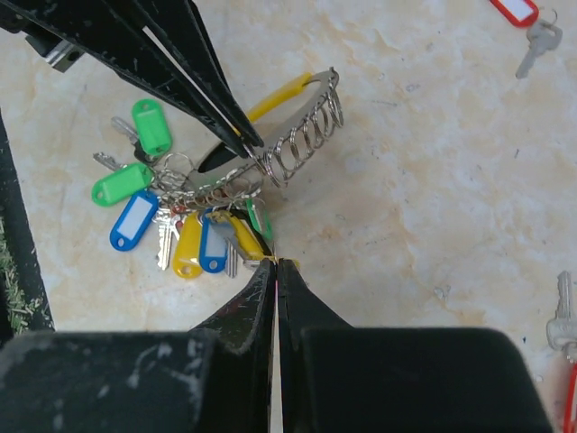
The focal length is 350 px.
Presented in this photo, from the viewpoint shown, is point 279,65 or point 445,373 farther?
point 279,65

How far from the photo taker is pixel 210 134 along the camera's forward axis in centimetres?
27.0

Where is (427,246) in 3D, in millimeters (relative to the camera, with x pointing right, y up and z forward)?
(99, -19, 250)

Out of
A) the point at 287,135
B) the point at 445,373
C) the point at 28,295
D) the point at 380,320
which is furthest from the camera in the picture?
the point at 28,295

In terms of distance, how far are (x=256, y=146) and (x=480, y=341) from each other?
0.155m

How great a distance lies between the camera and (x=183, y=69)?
0.138 m

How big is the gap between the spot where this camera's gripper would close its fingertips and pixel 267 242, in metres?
0.095

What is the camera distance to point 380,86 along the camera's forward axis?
0.272 m

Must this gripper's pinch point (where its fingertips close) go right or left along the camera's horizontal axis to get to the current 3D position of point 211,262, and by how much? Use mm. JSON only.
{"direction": "left", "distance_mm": 50}

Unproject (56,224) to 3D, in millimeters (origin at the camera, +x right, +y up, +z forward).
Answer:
(-174, -4, 263)

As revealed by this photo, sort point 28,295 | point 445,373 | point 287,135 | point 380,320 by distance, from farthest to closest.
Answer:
point 28,295 > point 380,320 > point 287,135 > point 445,373

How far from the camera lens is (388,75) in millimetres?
273

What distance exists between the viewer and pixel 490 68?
271 millimetres

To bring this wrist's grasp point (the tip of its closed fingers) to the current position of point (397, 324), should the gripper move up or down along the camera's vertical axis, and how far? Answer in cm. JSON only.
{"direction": "down", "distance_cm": 5.2}

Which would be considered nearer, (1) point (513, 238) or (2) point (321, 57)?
(1) point (513, 238)

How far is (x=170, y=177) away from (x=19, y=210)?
0.127 m

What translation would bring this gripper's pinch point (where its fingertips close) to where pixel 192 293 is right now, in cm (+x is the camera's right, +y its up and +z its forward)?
(-6.4, -3.2, 10.1)

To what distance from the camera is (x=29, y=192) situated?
268 millimetres

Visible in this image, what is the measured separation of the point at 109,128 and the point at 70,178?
0.158ft

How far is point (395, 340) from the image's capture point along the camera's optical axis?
34mm

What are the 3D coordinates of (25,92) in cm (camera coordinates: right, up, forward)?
(-21.2, 10.3, 28.2)

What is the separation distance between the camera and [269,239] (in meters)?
0.245

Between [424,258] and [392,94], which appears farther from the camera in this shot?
[392,94]

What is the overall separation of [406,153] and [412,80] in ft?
0.196

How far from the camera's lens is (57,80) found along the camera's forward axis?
0.928 ft

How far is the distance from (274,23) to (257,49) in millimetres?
27

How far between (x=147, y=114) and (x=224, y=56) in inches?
3.08
